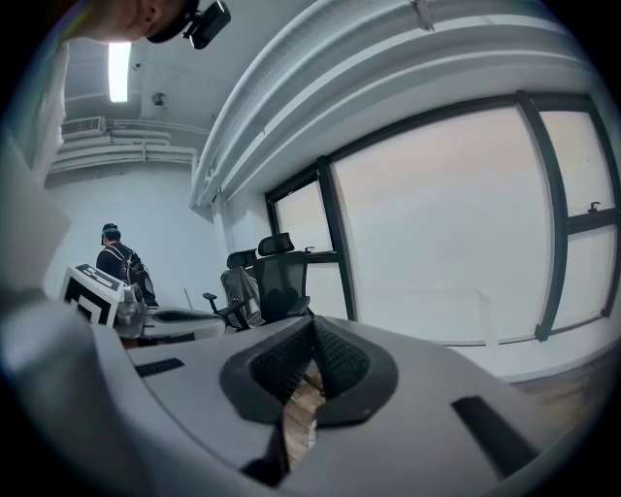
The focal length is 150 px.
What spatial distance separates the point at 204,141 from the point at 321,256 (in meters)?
2.77

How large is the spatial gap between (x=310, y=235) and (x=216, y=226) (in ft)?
5.21

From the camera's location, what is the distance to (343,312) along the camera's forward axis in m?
1.45

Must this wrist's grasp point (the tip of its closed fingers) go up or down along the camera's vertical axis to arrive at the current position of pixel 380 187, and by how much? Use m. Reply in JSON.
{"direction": "up", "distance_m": 0.492}

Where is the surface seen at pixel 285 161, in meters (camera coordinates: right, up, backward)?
(-0.243, 0.788, -1.265)

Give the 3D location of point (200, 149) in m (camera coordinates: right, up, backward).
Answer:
(-1.869, 1.595, -1.847)

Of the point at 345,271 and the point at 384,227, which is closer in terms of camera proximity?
the point at 384,227

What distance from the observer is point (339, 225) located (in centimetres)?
124.0

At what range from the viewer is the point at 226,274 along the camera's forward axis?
47.29 inches

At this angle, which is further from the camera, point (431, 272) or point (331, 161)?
point (331, 161)

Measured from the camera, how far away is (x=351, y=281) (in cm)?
128.5

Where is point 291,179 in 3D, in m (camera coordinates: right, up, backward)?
(-0.223, 0.737, -1.549)

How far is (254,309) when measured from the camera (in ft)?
4.80

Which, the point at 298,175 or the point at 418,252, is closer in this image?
the point at 418,252

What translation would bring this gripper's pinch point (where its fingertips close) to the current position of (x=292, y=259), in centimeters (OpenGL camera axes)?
(-15.5, -7.6, -113.5)

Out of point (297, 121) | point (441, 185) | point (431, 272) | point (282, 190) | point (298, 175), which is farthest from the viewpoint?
point (282, 190)

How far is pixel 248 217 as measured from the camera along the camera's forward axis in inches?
67.78

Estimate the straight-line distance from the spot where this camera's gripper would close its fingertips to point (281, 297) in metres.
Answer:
1.20

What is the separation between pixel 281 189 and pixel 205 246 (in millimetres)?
1722

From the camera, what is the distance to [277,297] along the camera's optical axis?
1215mm

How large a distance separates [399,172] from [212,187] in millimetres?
2126

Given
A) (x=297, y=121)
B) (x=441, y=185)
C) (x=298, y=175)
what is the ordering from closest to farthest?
(x=441, y=185) → (x=297, y=121) → (x=298, y=175)

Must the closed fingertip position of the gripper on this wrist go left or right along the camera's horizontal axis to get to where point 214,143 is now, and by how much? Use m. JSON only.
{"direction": "left", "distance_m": 0.784}

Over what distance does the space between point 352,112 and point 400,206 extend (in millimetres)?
722

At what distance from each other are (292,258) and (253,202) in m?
1.02

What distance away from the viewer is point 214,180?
1511 millimetres

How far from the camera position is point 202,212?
2.21 m
